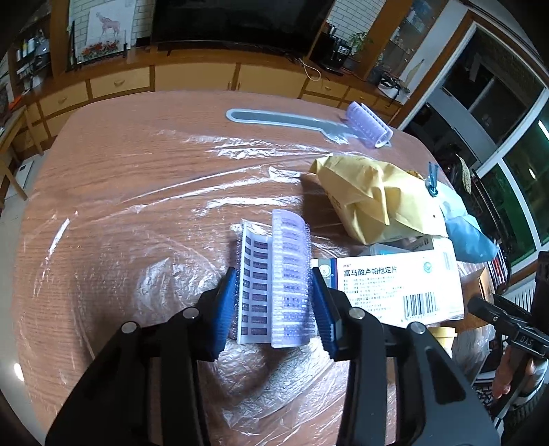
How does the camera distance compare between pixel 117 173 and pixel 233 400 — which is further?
pixel 117 173

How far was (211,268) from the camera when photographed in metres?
0.125

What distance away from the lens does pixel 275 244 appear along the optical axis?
0.097 metres

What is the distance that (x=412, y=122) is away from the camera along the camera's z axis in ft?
7.879

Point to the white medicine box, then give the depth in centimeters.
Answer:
(394,288), 11.0 centimeters

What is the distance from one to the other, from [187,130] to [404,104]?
9.047 feet

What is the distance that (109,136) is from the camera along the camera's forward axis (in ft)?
0.478

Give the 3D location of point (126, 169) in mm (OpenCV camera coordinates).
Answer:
(-119, -44, 136)

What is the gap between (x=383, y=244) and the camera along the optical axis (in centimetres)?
14.6

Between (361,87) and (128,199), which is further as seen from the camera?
(361,87)

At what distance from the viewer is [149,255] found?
114 mm

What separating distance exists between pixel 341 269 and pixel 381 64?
2.674m

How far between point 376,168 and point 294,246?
0.065 m

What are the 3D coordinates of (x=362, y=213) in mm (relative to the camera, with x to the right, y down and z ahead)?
(55, -7, 122)

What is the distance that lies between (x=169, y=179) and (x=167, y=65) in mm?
1354

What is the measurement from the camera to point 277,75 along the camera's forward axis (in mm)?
1277

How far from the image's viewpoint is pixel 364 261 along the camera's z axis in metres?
0.121

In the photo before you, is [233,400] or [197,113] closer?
[233,400]
